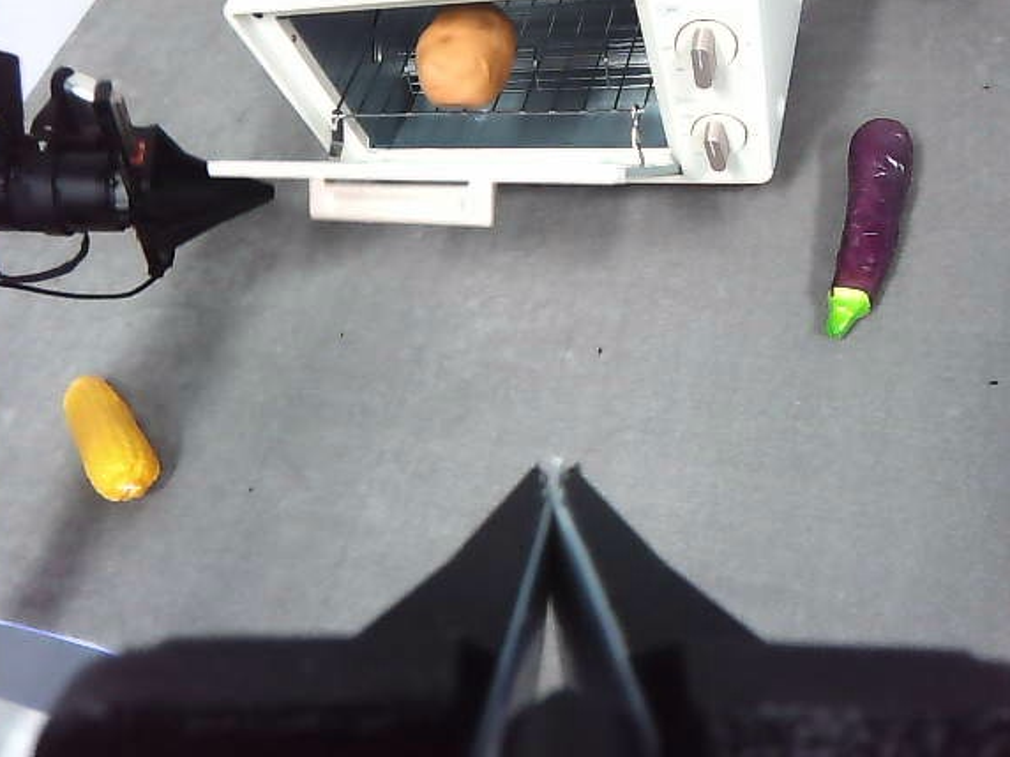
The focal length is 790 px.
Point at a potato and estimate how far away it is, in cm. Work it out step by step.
Pixel: (467, 55)
Edges: (415, 56), (516, 56)
Span in pixels = 516 - 415 = 101 px
Real span ~ 6.9 cm
Depth = focal length * real span / span in pixels = 790 * 6.9 / 101 = 54.0 cm
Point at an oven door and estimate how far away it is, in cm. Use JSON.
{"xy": [444, 170], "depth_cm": 60.4}
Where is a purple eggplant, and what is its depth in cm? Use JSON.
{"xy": [873, 210], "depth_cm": 52.7}
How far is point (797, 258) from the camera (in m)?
0.567
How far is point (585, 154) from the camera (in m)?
0.597
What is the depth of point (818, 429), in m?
0.500
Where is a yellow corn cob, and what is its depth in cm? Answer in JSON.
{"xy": [110, 436], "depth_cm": 59.9}
